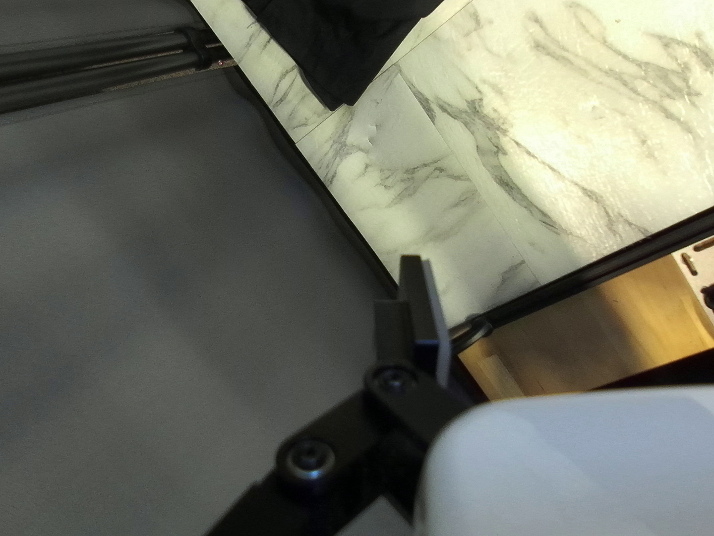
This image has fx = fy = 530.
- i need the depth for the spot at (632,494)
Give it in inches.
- About 3 inches.
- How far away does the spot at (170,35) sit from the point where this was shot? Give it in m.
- Depth: 0.61 metres.
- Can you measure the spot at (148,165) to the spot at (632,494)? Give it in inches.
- Best guess: 21 inches.
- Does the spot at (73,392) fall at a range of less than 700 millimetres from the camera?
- Yes
